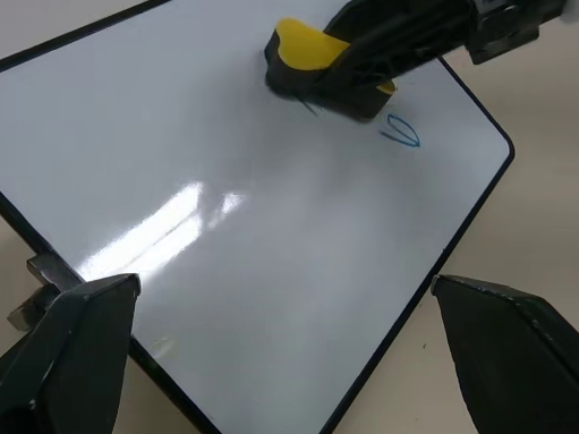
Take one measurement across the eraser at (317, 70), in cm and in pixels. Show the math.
Real size ≈ 6.6 cm
Edges: (266, 48), (386, 101)
Apparent size = √((386 - 266)² + (101 - 48)²) = 131 px
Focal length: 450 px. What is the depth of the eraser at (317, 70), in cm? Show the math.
Depth = focal length · real size / apparent size = 450 · 6.6 / 131 = 22.7 cm
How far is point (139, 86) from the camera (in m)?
0.183
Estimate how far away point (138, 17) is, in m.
0.192
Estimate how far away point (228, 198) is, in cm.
19.0
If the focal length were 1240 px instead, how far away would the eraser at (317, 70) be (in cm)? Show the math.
Depth = focal length · real size / apparent size = 1240 · 6.6 / 131 = 62.5 cm
